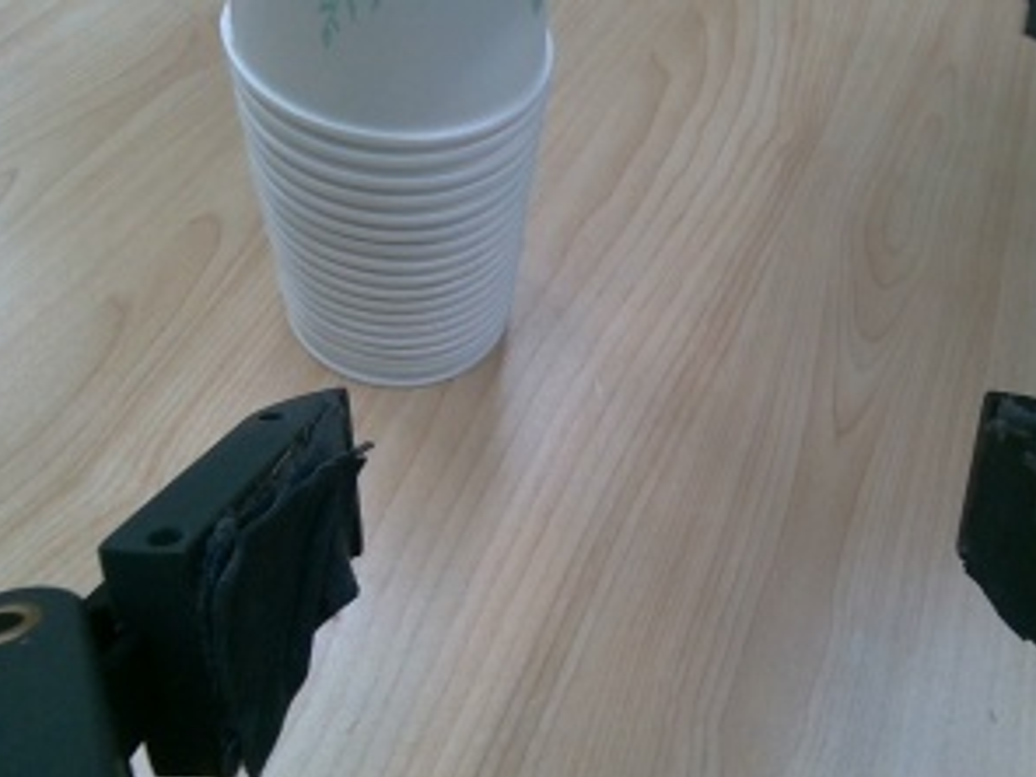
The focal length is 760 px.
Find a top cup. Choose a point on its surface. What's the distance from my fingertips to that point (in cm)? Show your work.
Where the fingertips would meet: pixel (652, 434), depth ≈ 11.2 cm
Top cup: pixel (400, 71), depth ≈ 14.6 cm
Ahead = object depth − fingertip depth = 14.6 − 11.2 = 3.4 cm
Right of the fingertips ≈ -4.5 cm
Down from the fingertips ≈ -6.9 cm
Straight-line distance = √(ahead² + right² + down²) = √(3.4² + (-4.5)² + (-6.9)²) = 8.9 cm
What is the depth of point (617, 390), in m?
0.248
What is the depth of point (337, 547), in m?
0.088
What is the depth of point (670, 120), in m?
0.323
